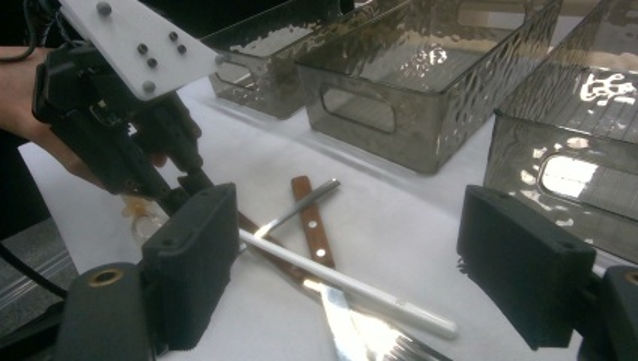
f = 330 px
The camera is separated from the surface at (116, 63) by 0.160 m.
A string stretched from the surface at (376, 149) to the stick seen at (355, 286) would measure 0.140 m.
Measured in 3D, the distance from the surface at (373, 232) to the knife blade seen at (342, 325) is 0.074 m.
The surface at (571, 71) and the surface at (366, 280) sit about 0.283 m from each other.
